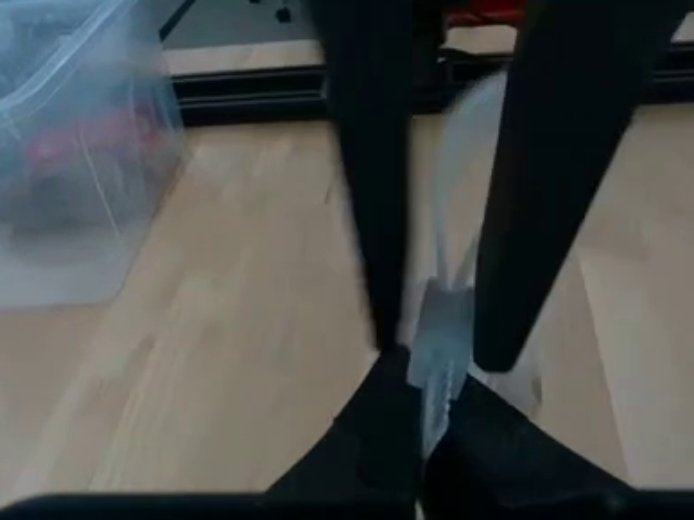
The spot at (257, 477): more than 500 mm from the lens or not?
No
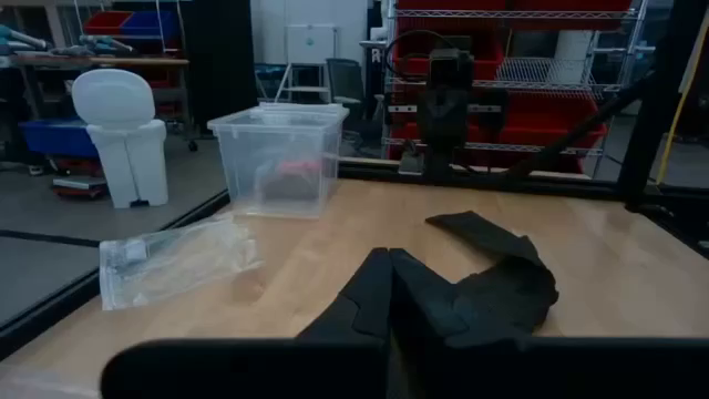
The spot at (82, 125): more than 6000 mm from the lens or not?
No
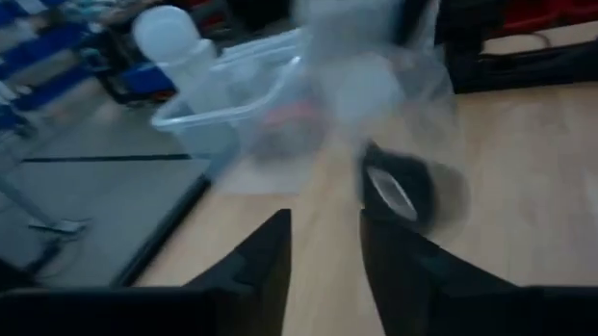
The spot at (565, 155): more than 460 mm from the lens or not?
No
